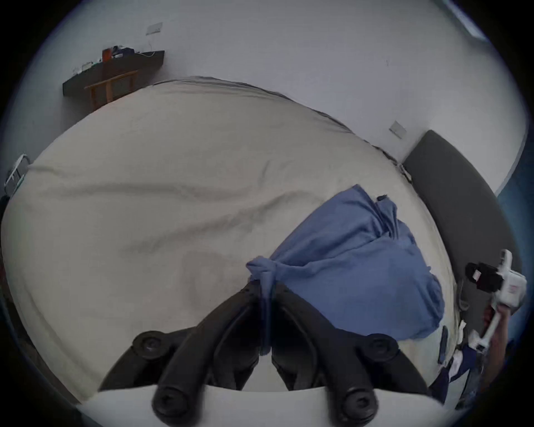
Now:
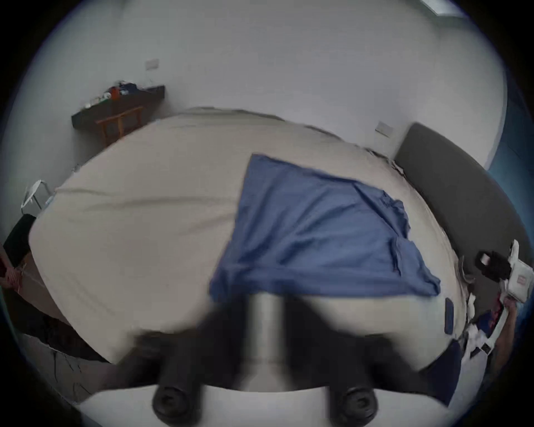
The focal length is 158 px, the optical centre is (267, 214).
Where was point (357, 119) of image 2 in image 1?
[372, 114]
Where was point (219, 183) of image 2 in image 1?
[205, 166]
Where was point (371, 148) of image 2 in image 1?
[382, 147]
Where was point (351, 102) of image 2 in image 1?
[369, 95]
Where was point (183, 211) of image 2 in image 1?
[147, 207]
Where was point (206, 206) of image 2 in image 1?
[181, 200]
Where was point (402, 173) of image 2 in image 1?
[410, 180]
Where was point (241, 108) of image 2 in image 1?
[247, 81]
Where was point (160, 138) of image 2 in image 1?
[145, 103]
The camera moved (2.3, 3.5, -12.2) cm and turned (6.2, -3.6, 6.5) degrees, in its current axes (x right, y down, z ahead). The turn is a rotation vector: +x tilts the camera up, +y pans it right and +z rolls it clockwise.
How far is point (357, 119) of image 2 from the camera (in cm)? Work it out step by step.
In image 1: (372, 114)
Lens distortion: too large to triangulate
Depth ~ 102.1 cm
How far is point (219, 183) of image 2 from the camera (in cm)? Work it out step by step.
In image 1: (205, 166)
Lens distortion: small
Corrected for the turn = (205, 166) rotated by (-6.2, 3.6, -6.5) degrees = (214, 191)
Parallax in y = 191 - 183 = 8 px, too small to triangulate
Depth ~ 40.9 cm
